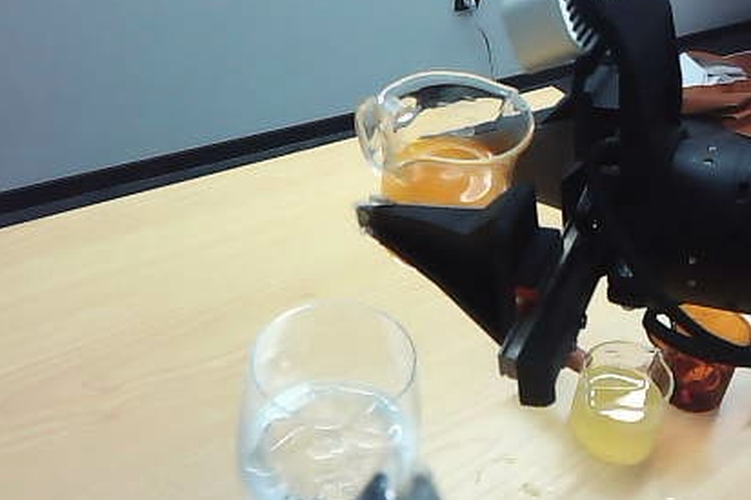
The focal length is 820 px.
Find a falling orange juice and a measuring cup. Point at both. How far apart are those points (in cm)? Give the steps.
Falling orange juice: at (450, 171), depth ≈ 30.8 cm
Measuring cup: at (442, 135), depth ≈ 31.6 cm
Gap in the image plane ≈ 1.4 cm
Depth gap = 31.6 - 30.8 = 0.8 cm
Straight-line distance = √(gap in the image plane² + depth gap²) = √(1.4² + 0.8²) = 1.6 cm
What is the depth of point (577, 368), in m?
0.565
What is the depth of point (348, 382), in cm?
35.0
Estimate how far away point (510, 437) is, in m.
0.555
